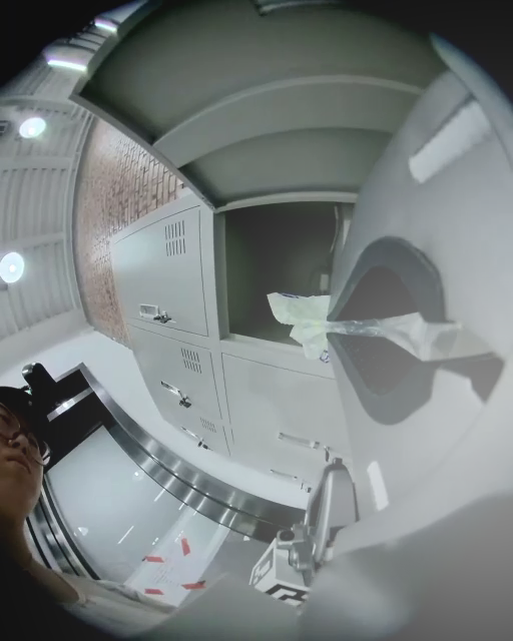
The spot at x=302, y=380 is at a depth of 26.3 cm.
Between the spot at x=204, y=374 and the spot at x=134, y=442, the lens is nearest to the spot at x=204, y=374.
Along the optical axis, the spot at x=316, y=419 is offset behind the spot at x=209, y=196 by 8.4 cm.
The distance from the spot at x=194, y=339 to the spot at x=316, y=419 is 32.6 cm.
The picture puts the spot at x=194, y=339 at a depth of 33.9 cm.
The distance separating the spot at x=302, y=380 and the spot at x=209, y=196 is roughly 35.1 cm.
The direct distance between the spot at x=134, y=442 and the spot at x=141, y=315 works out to 78.2 cm.
